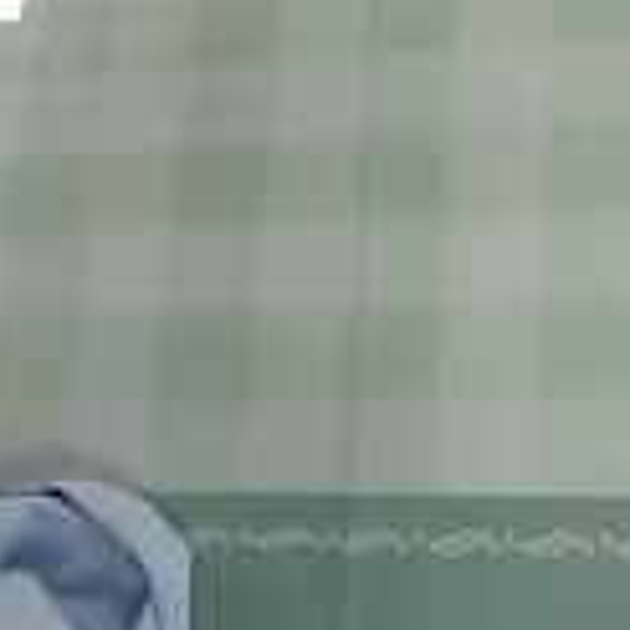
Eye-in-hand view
camera-to-surface at column 381, row 299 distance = 0.492 m.
measured distance the surface at column 345, row 84 to the surface at column 448, row 58 = 0.045 m.
the surface at column 345, row 84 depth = 0.530 m.
the surface at column 99, row 606 z-depth = 0.465 m.
